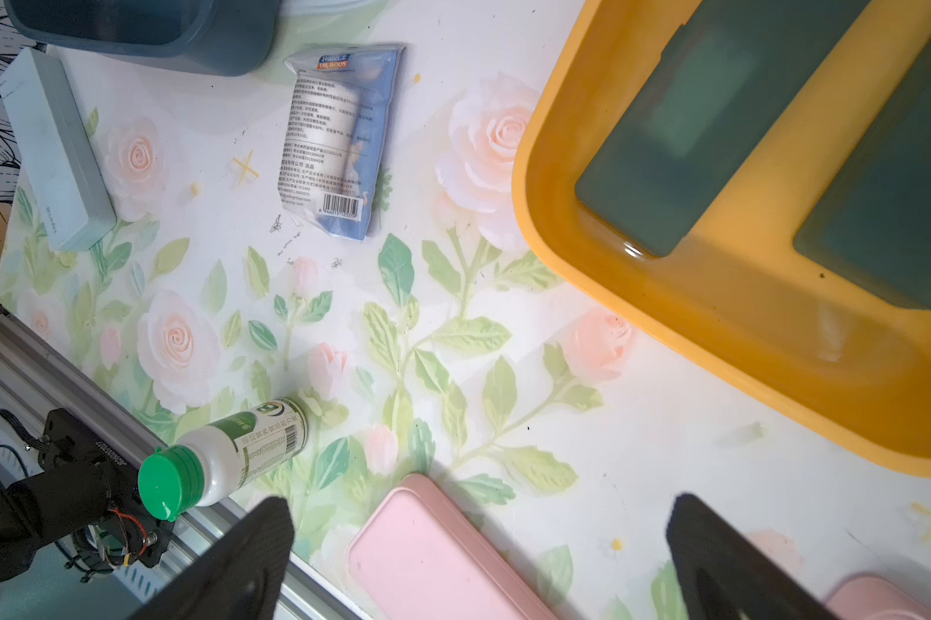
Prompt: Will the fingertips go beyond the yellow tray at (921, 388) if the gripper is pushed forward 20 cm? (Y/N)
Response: Y

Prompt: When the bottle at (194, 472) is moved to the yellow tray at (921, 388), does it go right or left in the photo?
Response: right

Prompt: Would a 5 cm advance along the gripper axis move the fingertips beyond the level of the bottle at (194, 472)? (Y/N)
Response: N

